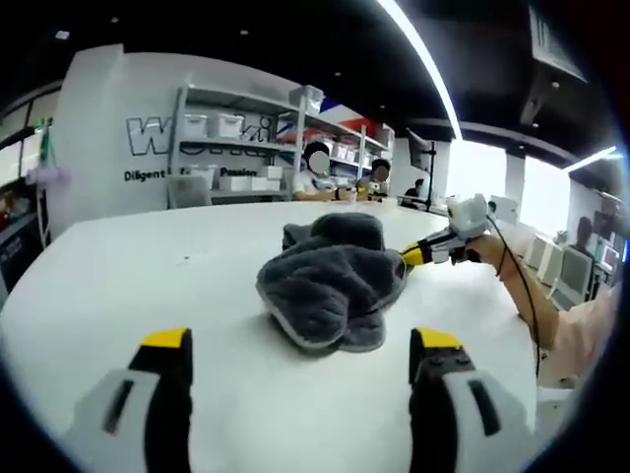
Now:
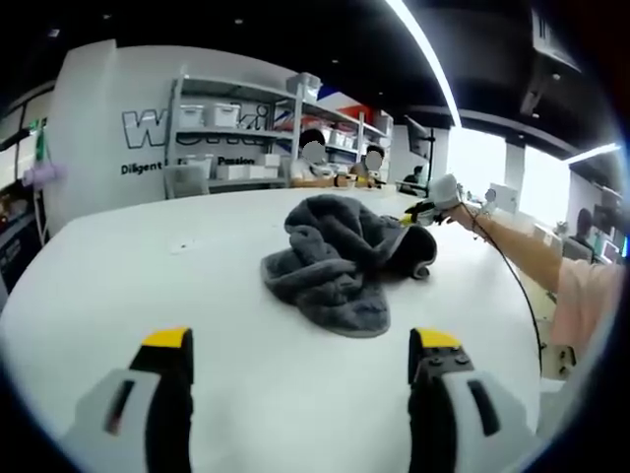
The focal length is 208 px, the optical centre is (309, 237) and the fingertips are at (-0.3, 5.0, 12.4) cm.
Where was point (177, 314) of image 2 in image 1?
[176, 321]
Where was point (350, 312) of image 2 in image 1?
[346, 328]
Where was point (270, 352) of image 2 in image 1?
[268, 362]
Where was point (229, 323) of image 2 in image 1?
[229, 334]
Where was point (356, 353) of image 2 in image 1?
[353, 365]
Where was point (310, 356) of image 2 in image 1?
[307, 367]
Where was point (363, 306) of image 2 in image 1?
[359, 323]
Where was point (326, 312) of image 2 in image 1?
[323, 326]
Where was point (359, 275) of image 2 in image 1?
[357, 289]
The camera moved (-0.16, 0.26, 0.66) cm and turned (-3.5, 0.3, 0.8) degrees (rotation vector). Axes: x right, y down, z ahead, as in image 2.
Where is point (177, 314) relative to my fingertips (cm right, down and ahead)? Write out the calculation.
Match in image 1: (176, 321)
Lens distortion: too large to triangulate
Depth by eye ≈ 19.4 cm
Right of the camera ≈ -15.3 cm
Down from the camera ≈ 9.1 cm
Offset = (right, down, depth) − fingertips = (-15.3, 9.1, 19.4) − (-0.3, 5.0, 12.4) = (-15.0, 4.1, 7.0) cm
Between the fingers? no
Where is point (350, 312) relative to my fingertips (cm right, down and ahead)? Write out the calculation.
Match in image 1: (346, 328)
Lens distortion: small
Corrected for the turn = (346, 328) rotated by (3.5, -0.3, -0.8) degrees = (345, 313)
Parallax in x = 345 − 350 = -5 px, too small to triangulate
Depth by eye ≈ 20.9 cm
Right of the camera ≈ 4.5 cm
Down from the camera ≈ 8.1 cm
Offset = (right, down, depth) − fingertips = (4.5, 8.1, 20.9) − (-0.3, 5.0, 12.4) = (4.8, 3.1, 8.5) cm
Between the fingers? no
